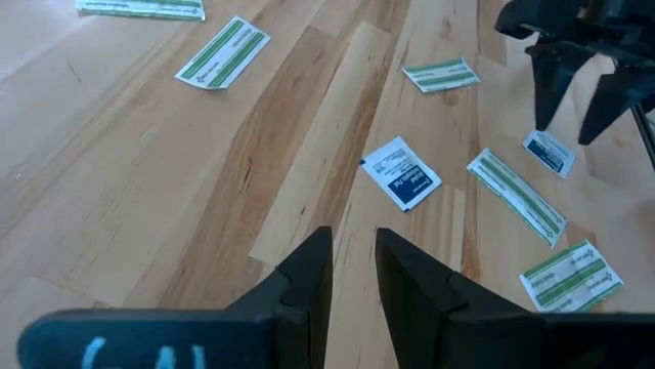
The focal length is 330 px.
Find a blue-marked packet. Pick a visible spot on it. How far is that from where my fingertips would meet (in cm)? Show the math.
Where the fingertips would meet: at (360, 245), depth ≈ 11.0 cm
Blue-marked packet: at (394, 167), depth ≈ 25.2 cm
Ahead = object depth - fingertip depth = 25.2 - 11.0 = 14.2 cm
Right of the fingertips ≈ 3.9 cm
Down from the fingertips ≈ -3.4 cm
Straight-line distance = √(ahead² + right² + down²) = √(14.2² + 3.9² + (-3.4)²) = 15.1 cm
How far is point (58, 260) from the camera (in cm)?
15.8
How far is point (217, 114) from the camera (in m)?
0.230
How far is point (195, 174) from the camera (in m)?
0.202
